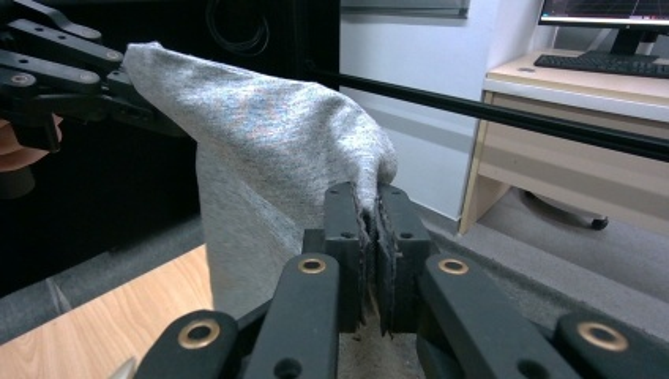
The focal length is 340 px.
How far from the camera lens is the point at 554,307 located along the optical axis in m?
1.222

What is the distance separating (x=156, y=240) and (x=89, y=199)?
1.181 ft

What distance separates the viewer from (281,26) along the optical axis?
4.689 feet

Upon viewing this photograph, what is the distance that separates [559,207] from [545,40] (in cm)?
78.4

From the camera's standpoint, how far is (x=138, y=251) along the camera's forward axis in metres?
1.566

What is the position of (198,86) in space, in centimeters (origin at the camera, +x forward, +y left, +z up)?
(12.1, 4.8, 3.6)

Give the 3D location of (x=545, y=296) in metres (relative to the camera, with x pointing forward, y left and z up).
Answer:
(1.264, -0.784, -0.397)

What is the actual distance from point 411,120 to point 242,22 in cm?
83.6

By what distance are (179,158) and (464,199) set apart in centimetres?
129.4

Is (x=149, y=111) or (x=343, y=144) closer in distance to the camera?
(x=343, y=144)

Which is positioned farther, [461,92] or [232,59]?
[232,59]

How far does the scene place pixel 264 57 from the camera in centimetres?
155.4

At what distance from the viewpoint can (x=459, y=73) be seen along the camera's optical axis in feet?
4.262

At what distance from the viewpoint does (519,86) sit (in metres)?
1.161

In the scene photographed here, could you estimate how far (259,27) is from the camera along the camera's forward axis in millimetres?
1478

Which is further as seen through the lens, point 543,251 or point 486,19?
point 543,251

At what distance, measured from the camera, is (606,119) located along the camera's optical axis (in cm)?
102.4
